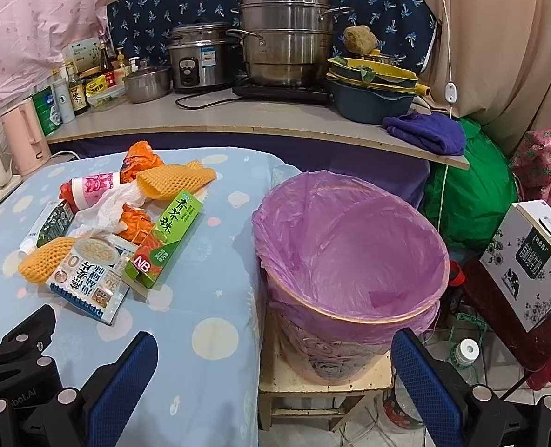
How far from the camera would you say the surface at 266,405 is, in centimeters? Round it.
Along the camera's viewing axis, the surface at 266,405 is 57 centimeters out.
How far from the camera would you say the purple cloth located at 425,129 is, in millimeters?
The distance between the lens and the purple cloth located at 425,129 is 548 millimeters.
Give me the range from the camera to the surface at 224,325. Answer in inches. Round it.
The distance from the camera to the surface at 224,325 is 11 inches.
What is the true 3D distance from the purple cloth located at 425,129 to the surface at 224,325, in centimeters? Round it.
The surface at 224,325 lies at a distance from the purple cloth located at 425,129 of about 56 centimeters.
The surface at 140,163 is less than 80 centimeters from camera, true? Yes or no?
Yes.
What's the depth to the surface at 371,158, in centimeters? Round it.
The depth of the surface at 371,158 is 70 centimeters.
